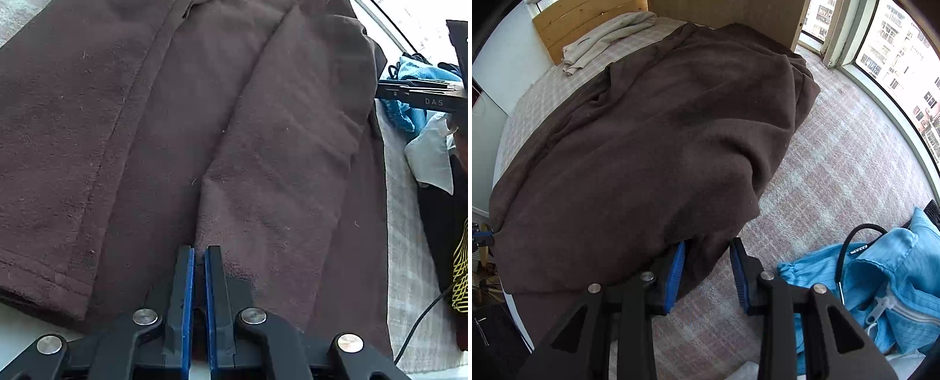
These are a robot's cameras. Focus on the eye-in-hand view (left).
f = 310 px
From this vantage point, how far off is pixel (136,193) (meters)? I'd estimate 0.150 m.
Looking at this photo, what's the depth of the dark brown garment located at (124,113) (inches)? Looks like 6.0 in.
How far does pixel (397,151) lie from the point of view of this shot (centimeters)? 37.0 cm or so.
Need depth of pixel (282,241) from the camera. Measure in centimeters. It's 17.2 cm away.
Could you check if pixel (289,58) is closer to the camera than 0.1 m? No
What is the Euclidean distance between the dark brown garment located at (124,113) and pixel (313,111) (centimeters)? My estimate is 13.6 cm.
